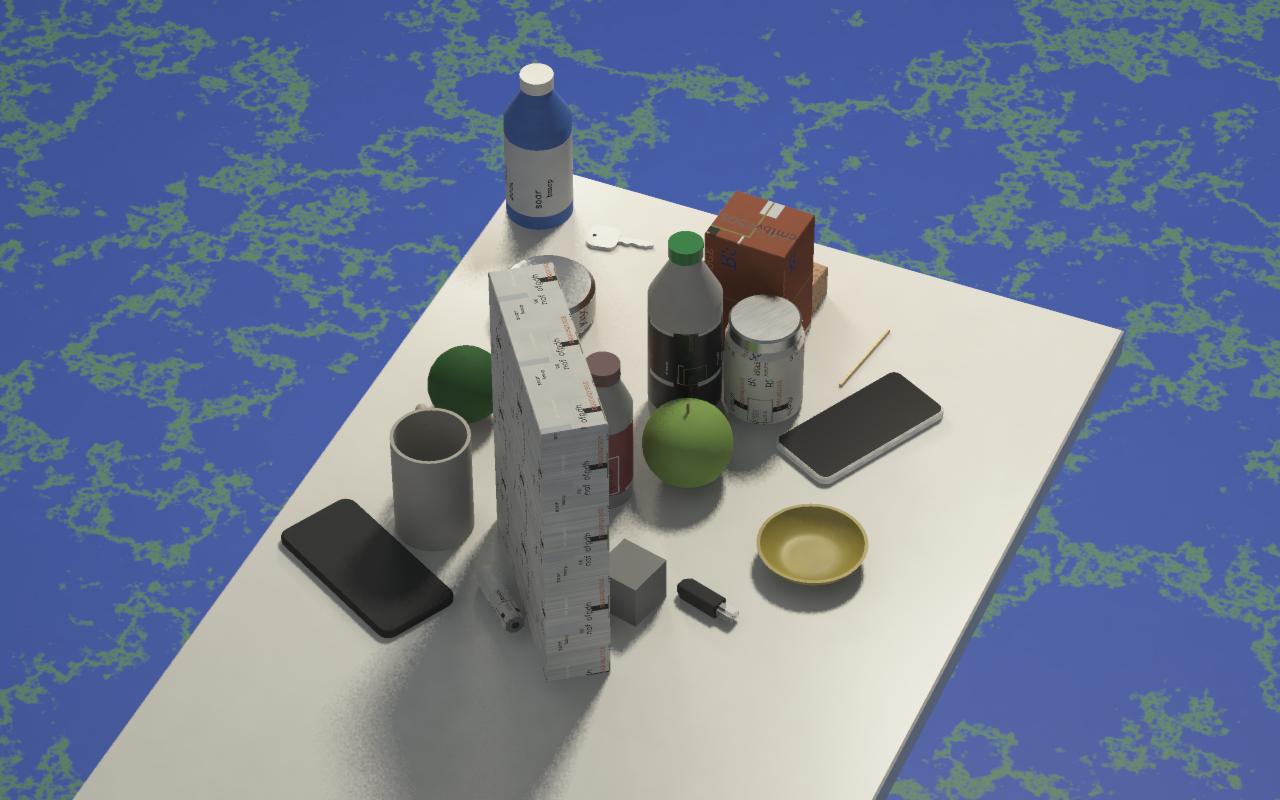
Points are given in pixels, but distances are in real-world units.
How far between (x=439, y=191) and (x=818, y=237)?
45.1 cm

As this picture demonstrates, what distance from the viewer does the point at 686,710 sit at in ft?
10.739

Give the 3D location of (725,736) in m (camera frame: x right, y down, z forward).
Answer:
(0.068, 0.267, 3.253)

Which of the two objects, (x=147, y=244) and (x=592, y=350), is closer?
(x=592, y=350)

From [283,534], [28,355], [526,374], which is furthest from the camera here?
[28,355]

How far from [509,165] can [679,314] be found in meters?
0.321

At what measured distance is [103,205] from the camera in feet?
15.749

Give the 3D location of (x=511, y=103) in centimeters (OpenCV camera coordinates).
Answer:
(-11.4, -26.4, 364.4)

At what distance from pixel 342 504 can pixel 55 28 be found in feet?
5.795

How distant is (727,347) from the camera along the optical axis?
3477 mm

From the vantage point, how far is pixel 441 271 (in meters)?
4.714

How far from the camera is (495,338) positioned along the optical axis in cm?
326.5

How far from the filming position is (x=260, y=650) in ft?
10.900

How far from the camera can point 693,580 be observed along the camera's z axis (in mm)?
3360

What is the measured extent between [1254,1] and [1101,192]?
1.402ft

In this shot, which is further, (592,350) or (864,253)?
(864,253)

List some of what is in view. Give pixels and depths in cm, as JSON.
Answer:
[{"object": "plug", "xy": [706, 600], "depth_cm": 334.3}]

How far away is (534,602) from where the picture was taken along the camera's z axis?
129.55 inches
